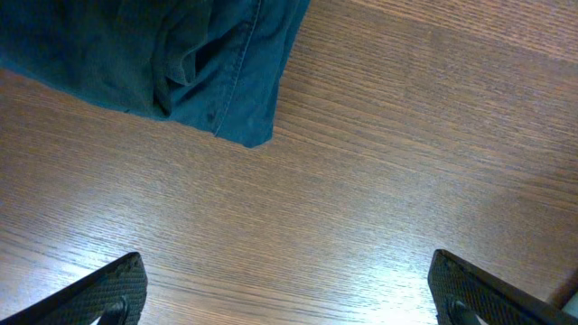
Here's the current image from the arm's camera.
**Tell me the along-axis distance from the gripper's tips to the dark blue cloth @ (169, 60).**
About 9.0 cm.

**Gripper needs to face the dark blue cloth. What's the shift across and up/down?**
6.2 cm to the left, 5.3 cm up.

